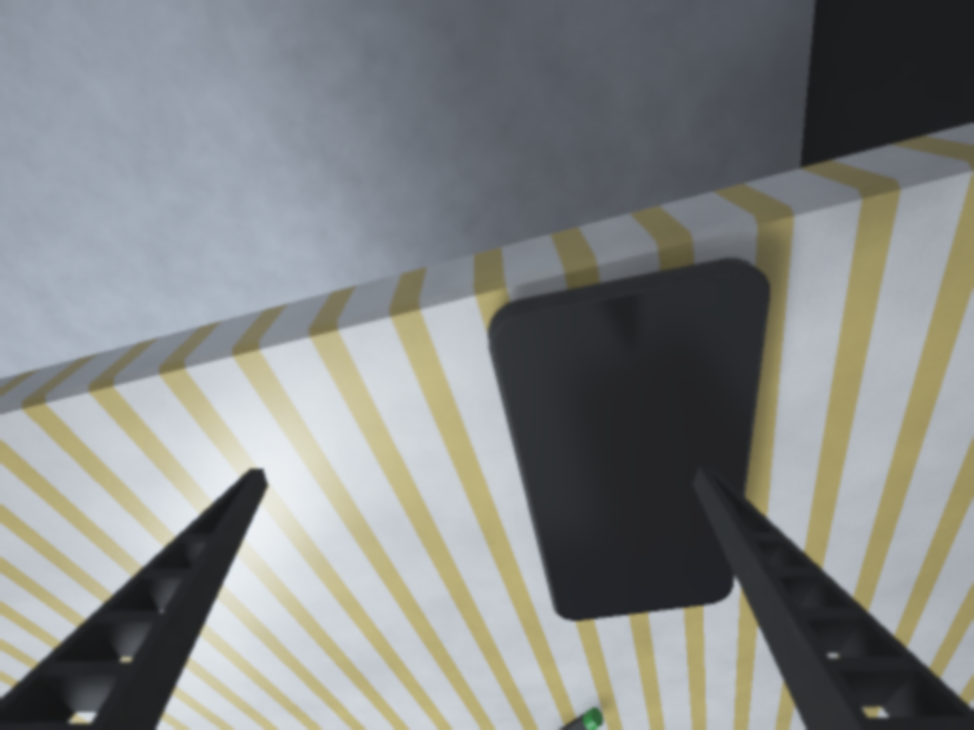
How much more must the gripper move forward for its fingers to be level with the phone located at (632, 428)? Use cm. Looks like 3.2 cm.
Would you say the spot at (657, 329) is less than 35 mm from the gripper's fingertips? no
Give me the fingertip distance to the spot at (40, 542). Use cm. approx 19.6 cm
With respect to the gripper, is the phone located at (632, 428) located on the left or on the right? For the phone located at (632, 428), it's right.
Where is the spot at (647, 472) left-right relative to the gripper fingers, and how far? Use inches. From here, 2.2 in to the right.
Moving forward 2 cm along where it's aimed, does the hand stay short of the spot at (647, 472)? yes
